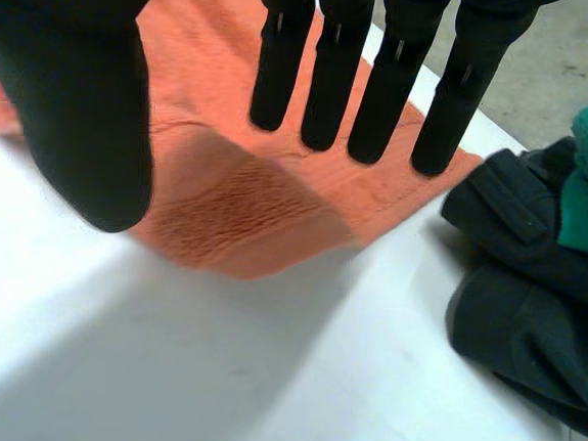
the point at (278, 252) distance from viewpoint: 21 centimeters.
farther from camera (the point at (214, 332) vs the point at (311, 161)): The point at (311, 161).
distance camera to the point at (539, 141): 59 centimeters.
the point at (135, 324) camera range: 15 centimeters.
